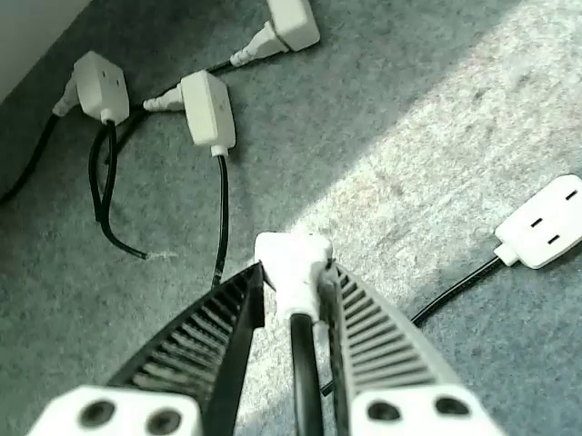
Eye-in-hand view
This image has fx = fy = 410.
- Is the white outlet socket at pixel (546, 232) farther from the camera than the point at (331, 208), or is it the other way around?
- The point at (331, 208).
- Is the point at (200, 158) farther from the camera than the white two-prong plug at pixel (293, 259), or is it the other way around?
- The point at (200, 158).
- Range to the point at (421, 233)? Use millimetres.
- Roughly 249 mm.
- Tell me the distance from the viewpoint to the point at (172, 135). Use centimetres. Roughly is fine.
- Roughly 30 cm.
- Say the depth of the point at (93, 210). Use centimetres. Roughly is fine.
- Roughly 31 cm.
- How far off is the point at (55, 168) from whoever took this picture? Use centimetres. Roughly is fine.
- Roughly 32 cm.
